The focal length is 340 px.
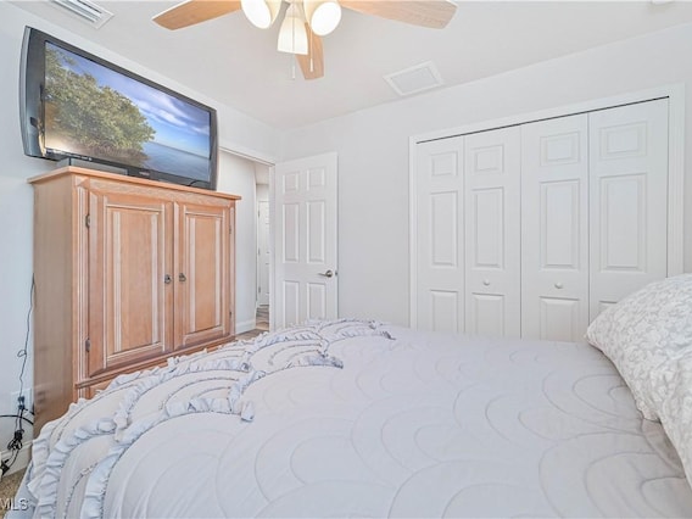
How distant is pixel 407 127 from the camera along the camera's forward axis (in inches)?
115

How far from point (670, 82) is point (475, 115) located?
3.58 ft

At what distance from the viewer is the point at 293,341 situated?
1.46 metres

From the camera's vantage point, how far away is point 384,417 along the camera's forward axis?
2.64ft

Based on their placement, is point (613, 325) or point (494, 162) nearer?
point (613, 325)

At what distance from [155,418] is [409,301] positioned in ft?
7.72

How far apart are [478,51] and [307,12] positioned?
1.34 m

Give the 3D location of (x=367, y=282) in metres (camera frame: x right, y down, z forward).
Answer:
(0.19, 0.21, 3.11)

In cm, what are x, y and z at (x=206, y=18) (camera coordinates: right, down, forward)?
(-64, -110, 152)

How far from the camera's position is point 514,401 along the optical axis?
91 cm

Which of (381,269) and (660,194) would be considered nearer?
(660,194)

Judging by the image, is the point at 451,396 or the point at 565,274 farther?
the point at 565,274

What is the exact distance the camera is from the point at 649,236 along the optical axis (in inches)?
84.1

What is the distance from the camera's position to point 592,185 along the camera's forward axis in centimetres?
227

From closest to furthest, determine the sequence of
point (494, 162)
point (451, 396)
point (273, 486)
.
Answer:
point (273, 486) < point (451, 396) < point (494, 162)

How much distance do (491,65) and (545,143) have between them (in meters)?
0.67

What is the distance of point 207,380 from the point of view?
102 cm

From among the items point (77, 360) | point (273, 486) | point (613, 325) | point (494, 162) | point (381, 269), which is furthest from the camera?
point (381, 269)

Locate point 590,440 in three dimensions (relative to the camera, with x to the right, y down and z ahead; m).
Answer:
(0.51, 0.38, 0.72)

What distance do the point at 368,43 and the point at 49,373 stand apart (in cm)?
264

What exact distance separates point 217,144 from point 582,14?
8.31 ft

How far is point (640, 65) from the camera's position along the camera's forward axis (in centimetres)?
215

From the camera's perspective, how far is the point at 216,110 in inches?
111
